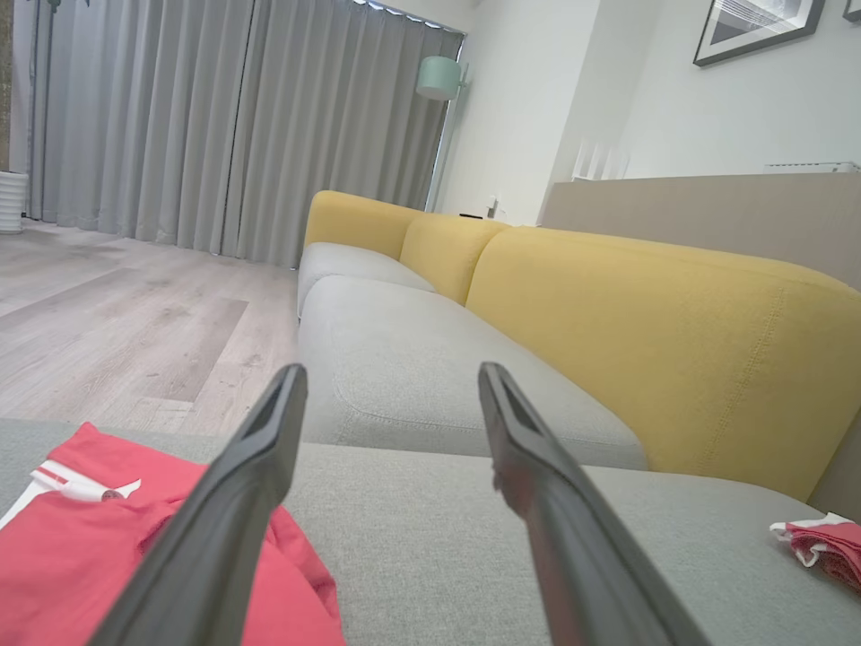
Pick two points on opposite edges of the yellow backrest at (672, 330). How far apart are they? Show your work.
Real span ≈ 41.5 cm
Edges: (647, 455), (689, 247)
Apparent span = √((689 − 647)² + (455 − 247)²) = 212 px
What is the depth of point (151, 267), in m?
2.536
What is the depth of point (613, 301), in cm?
94.8
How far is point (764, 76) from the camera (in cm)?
127.3
